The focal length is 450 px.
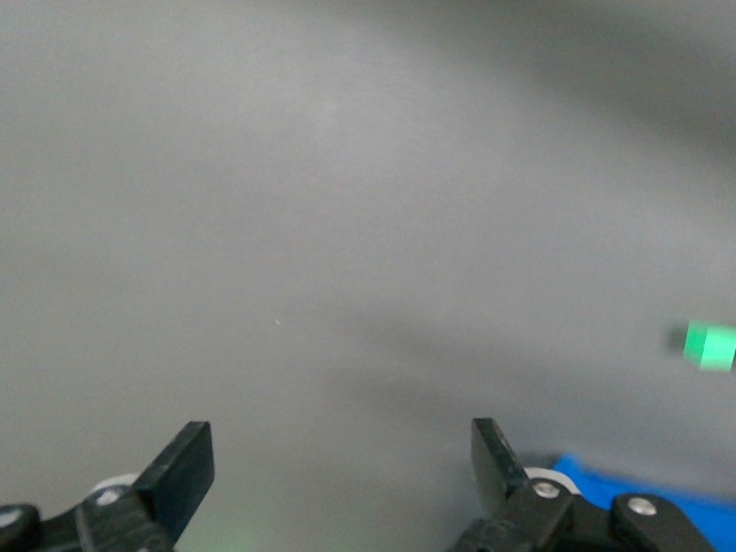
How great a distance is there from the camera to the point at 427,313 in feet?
1.83

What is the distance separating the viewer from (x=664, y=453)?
577 mm

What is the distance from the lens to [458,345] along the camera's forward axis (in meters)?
0.56

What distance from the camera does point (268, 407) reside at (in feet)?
1.94

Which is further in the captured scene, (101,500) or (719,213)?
(719,213)

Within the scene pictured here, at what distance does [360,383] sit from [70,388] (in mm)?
394

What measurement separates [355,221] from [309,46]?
20.4cm

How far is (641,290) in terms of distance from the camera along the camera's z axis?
54.0cm

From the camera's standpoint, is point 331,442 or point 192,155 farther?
point 331,442

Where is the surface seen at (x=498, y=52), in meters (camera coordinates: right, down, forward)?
(0.142, -0.256, 0.496)

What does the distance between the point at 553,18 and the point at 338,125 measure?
26.4cm

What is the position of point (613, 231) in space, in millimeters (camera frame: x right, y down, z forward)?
(288, -59, 528)

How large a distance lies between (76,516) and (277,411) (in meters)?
0.51

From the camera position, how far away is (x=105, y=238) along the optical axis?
0.56m

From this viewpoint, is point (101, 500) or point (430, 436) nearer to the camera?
point (101, 500)

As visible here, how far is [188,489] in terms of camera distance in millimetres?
131

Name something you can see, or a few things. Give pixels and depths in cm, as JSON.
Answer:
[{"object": "green cube", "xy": [708, 347], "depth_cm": 53.0}]

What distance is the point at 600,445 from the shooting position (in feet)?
1.90
